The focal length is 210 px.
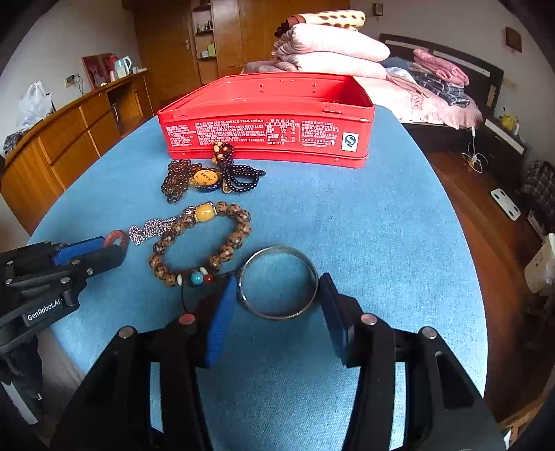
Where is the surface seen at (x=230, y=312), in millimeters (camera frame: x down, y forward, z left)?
(41, 95, 23)

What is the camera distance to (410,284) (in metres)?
0.118

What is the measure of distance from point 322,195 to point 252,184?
6.1 cm

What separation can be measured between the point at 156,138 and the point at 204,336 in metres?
0.362

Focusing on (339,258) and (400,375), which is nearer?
(400,375)

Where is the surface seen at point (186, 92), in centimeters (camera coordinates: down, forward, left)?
(-236.1, 293.6, 160.8)

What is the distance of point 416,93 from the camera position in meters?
0.900

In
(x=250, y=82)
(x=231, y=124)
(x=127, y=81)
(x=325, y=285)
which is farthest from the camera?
(x=127, y=81)

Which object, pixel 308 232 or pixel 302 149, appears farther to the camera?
pixel 302 149

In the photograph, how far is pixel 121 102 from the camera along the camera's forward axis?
3.950 ft

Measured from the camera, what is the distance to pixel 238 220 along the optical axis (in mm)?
152

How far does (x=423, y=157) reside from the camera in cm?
23.0

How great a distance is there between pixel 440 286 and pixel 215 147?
228 mm

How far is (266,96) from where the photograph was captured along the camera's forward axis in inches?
14.06

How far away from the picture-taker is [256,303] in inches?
4.65

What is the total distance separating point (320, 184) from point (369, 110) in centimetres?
8.5

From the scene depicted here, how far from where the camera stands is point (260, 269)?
133mm
